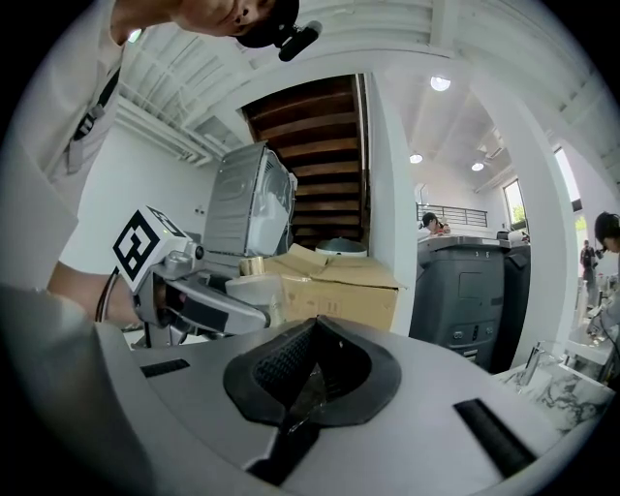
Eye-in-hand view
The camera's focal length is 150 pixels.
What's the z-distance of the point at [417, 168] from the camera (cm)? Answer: 484.5
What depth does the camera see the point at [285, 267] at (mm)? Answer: 692
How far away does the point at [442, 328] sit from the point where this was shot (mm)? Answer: 517
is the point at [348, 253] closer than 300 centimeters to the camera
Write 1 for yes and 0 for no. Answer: 1
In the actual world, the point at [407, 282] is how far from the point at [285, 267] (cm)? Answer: 54.2
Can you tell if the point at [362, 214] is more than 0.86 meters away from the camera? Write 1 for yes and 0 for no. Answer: 1
